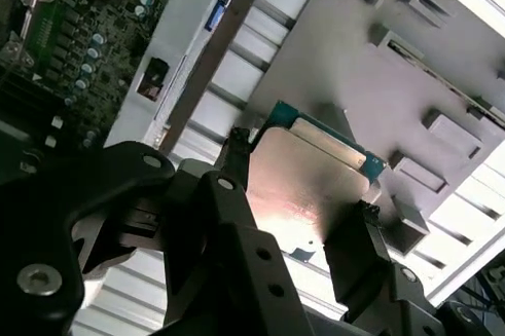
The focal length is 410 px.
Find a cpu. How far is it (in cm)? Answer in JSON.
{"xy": [303, 192], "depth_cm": 14.4}
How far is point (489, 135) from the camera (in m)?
0.371
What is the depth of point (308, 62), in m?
0.342
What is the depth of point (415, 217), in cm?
39.4
